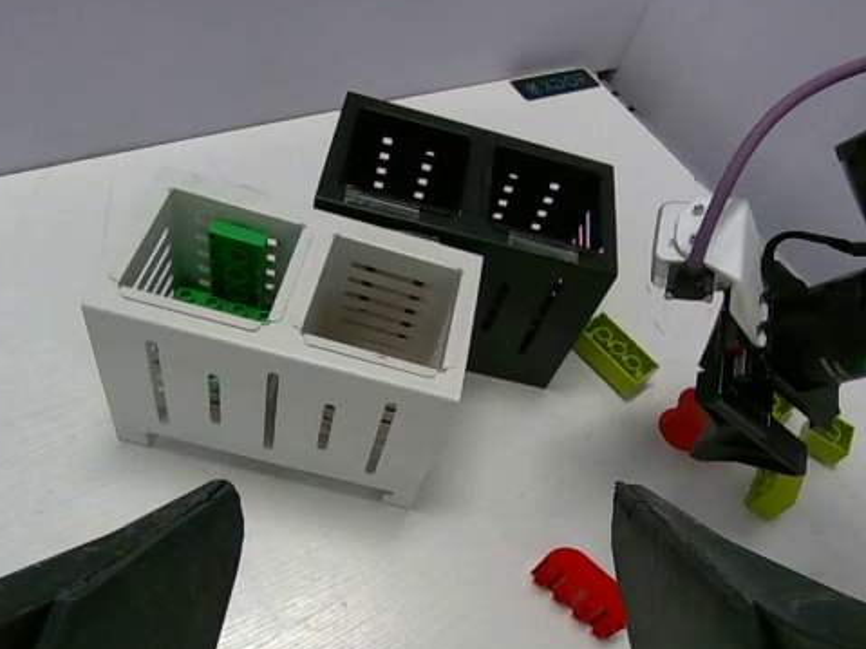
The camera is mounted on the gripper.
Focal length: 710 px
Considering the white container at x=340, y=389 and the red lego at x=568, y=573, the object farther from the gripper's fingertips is the red lego.
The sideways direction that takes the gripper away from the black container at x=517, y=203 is left.
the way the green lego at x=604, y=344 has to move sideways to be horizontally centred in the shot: left.
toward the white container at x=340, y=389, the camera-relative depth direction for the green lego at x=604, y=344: closer
